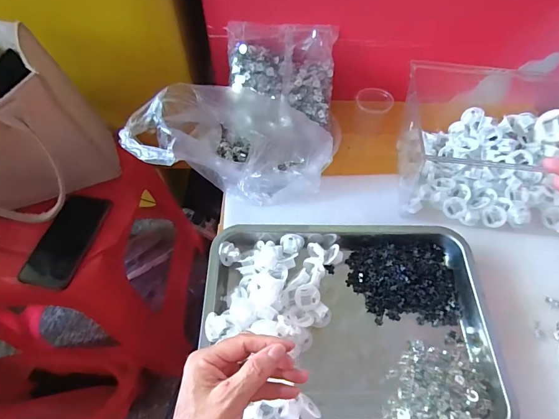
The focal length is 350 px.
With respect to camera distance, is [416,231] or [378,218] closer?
[416,231]

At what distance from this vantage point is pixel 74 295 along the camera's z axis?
0.60 metres

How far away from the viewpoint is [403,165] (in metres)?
0.62

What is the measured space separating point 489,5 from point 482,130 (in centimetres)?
25.0

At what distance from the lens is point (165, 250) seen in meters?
1.37

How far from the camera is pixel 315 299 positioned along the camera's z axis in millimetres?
470

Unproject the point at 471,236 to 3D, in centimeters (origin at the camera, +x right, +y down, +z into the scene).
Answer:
(32.7, 4.7, 57.9)

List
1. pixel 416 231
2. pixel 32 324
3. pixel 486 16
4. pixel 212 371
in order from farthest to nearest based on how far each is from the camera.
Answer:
pixel 32 324 > pixel 486 16 > pixel 416 231 > pixel 212 371

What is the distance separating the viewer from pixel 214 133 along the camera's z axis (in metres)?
0.60

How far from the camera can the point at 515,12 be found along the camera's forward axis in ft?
2.07

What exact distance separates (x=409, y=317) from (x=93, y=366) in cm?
112.2

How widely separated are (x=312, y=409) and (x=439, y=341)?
19.3 cm

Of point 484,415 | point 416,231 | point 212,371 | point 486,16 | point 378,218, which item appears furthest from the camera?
point 486,16

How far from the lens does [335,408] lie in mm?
409

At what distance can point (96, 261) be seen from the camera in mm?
612

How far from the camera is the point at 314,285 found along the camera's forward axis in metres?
0.48

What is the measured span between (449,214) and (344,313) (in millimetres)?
246

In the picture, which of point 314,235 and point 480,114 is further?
point 480,114

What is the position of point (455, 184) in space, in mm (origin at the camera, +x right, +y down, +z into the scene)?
(294, -41, 572)

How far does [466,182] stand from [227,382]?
50.5cm

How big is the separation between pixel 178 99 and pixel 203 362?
1.170 ft

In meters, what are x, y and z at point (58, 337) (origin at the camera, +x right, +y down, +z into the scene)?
(-0.762, 0.444, 1.198)

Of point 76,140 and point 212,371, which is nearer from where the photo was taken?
point 212,371
